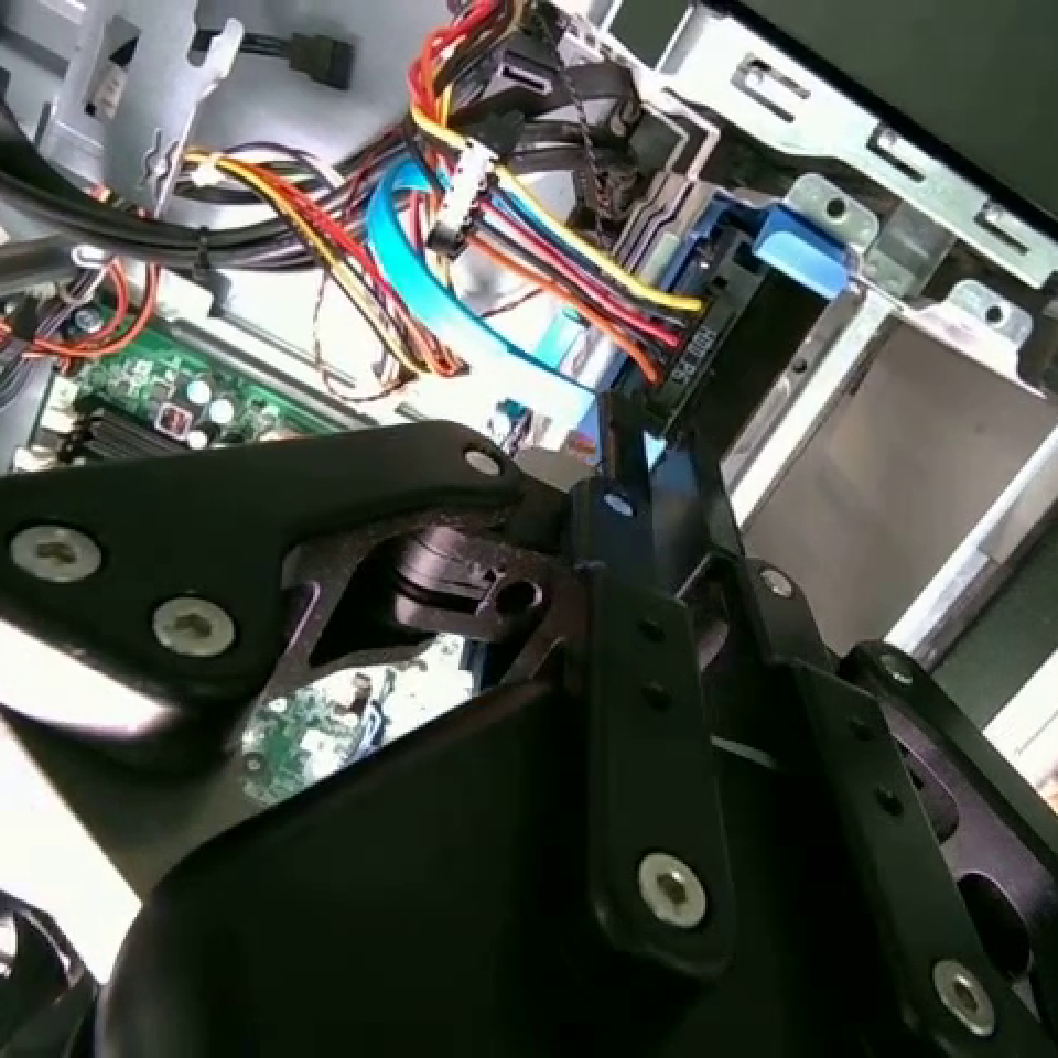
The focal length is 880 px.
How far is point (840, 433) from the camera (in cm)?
30.2
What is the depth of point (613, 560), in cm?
10.9
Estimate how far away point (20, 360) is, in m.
0.289
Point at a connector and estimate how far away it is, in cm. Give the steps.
Pixel: (318, 56)
Opposite edges: (287, 51), (353, 67)
Size in pixels = sqrt((353 - 287)^2 + (67 - 51)^2) = 68 px
True size: about 2.1 cm
Distance from the camera = focal length * true size / size in pixels = 880 * 2.1 / 68 = 27.2 cm
